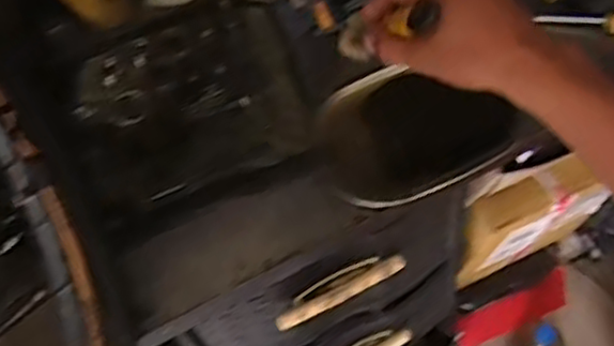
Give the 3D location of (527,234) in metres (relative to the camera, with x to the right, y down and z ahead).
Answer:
(0.347, 0.097, 1.119)

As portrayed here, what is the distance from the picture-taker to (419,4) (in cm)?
47.5

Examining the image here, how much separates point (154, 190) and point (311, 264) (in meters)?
0.181

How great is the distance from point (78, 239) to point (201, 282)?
0.382ft

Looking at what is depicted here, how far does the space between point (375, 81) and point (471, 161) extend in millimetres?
125

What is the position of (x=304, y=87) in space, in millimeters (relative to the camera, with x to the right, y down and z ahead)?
(-2, -92, 781)

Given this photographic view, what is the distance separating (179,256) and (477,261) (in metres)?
0.553

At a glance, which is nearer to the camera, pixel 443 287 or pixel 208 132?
pixel 208 132

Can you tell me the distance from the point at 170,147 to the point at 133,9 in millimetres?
197

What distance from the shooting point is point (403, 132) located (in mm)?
696

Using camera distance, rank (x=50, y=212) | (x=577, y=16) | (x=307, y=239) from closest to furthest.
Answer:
(x=50, y=212)
(x=307, y=239)
(x=577, y=16)

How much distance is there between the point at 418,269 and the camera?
0.872 meters

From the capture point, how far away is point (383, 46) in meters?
0.516

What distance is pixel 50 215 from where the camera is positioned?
2.001ft

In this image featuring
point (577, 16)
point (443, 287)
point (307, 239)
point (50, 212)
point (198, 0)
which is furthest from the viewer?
point (443, 287)

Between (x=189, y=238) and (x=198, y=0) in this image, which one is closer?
(x=189, y=238)

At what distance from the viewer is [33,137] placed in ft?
1.953

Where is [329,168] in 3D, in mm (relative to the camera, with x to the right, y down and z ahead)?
(24, -5, 717)

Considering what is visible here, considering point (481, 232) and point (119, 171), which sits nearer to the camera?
point (119, 171)

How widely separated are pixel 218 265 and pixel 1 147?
21.0cm

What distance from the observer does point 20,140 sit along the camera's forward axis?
0.588m

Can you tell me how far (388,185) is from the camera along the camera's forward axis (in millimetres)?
689

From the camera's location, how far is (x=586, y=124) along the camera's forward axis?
439 mm
